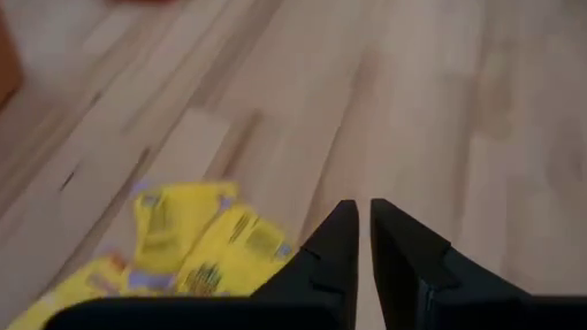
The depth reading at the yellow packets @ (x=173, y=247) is 28 centimeters.
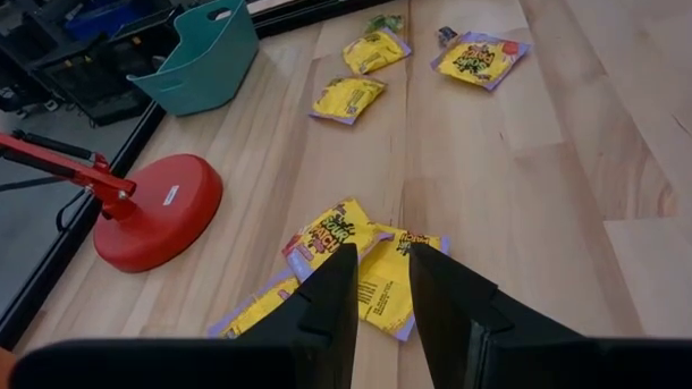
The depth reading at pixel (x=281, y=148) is 42 centimeters.
